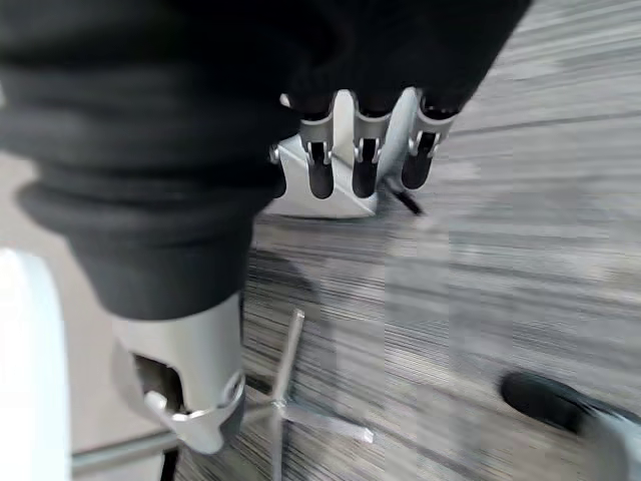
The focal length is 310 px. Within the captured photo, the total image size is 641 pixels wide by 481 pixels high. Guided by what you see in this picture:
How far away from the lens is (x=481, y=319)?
579 millimetres

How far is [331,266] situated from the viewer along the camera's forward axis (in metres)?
0.787

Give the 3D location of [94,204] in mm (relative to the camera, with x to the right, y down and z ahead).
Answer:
(-35, -8, 52)

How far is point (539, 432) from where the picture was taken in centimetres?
50.2

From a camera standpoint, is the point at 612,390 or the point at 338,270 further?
the point at 338,270

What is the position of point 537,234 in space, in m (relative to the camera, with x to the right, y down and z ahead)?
(0.398, -0.032, 0.552)

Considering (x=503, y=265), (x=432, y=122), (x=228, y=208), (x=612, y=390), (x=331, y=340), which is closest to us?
(x=228, y=208)

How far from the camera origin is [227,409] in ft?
0.262

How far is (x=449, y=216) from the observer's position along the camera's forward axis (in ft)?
2.108

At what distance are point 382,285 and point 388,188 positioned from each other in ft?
0.727

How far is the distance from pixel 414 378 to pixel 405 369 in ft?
0.075

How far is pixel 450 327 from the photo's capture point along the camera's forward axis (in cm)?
60.6

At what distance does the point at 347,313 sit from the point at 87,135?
2.370 ft

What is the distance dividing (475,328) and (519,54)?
54.3 cm

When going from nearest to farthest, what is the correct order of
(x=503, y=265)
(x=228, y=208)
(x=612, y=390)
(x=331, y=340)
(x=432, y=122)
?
(x=228, y=208) < (x=432, y=122) < (x=612, y=390) < (x=503, y=265) < (x=331, y=340)

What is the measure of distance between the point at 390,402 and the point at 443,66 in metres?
0.691

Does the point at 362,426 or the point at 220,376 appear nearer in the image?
the point at 220,376

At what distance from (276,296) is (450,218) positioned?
1.582ft

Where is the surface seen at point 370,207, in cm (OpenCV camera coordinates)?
(12.9, -9.5, 65.3)

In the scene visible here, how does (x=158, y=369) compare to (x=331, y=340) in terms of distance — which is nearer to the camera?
(x=158, y=369)

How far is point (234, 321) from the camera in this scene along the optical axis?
0.076 metres

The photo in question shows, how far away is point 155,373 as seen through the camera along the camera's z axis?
0.213 feet

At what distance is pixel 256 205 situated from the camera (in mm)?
69
